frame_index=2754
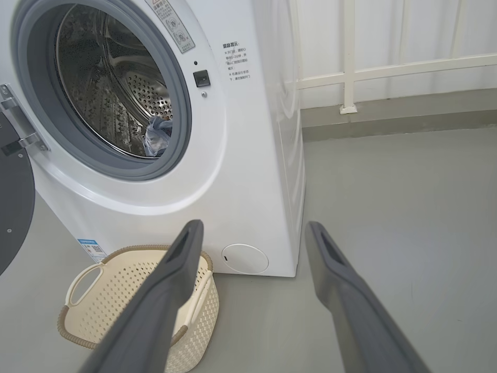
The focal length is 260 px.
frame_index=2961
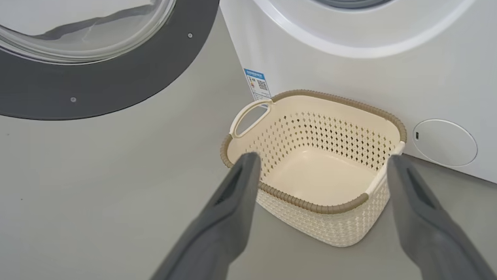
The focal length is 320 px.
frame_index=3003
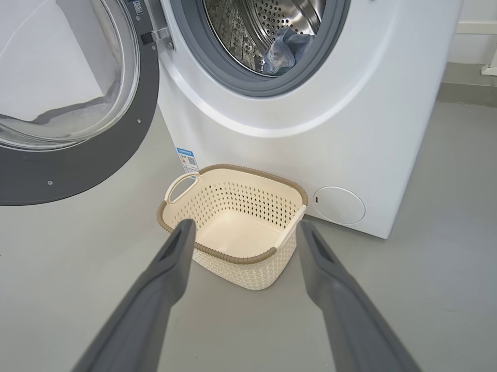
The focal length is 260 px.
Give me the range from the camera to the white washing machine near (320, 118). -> The estimated depth of the white washing machine near (320, 118) from the camera is 42.3 centimeters.
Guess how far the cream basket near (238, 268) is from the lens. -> The range from the camera to the cream basket near (238, 268) is 38.6 centimeters.
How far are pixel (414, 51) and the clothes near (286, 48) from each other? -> A straight line from pixel (414, 51) to the clothes near (286, 48) would be 24.1 centimeters long.
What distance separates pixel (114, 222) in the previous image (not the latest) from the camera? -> Looking through the camera, pixel (114, 222) in the previous image (not the latest) is about 69.0 centimeters away.
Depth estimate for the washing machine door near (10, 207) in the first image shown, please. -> The washing machine door near (10, 207) in the first image shown is at a depth of 44.9 centimeters.
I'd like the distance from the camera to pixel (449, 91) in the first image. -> Seen from the camera, pixel (449, 91) in the first image lies at a depth of 102.2 centimeters.
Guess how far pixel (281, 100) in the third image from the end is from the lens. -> From the lens, pixel (281, 100) in the third image from the end is about 42.3 centimeters away.
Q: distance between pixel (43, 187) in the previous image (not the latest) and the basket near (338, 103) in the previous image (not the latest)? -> The segment joining pixel (43, 187) in the previous image (not the latest) and the basket near (338, 103) in the previous image (not the latest) has a length of 71.2 centimeters.
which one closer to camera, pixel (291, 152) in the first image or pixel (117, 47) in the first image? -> Checking pixel (291, 152) in the first image against pixel (117, 47) in the first image, the one with less depth is pixel (291, 152) in the first image.
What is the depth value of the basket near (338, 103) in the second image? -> The image puts the basket near (338, 103) in the second image at a depth of 54.7 centimeters.
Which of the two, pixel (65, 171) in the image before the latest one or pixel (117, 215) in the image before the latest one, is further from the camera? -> Given pixel (65, 171) in the image before the latest one and pixel (117, 215) in the image before the latest one, the farther one from the lens is pixel (65, 171) in the image before the latest one.
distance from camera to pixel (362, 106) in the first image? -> Pixel (362, 106) in the first image sits 109.2 centimeters from the camera.
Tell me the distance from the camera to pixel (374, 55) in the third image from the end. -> Measured from the camera, pixel (374, 55) in the third image from the end is 96.4 centimeters away.
